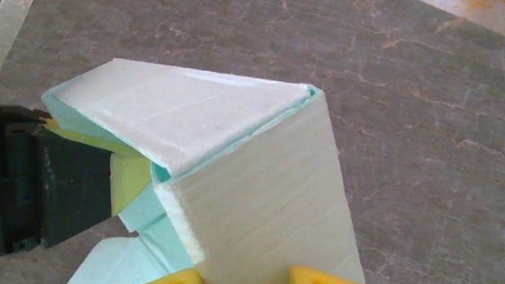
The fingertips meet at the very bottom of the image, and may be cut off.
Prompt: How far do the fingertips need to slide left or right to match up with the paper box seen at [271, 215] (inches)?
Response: right: 0.2 inches

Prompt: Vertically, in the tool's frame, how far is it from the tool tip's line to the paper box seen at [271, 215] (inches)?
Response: up: 0.8 inches

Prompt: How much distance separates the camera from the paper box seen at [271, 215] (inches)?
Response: 3.4 inches

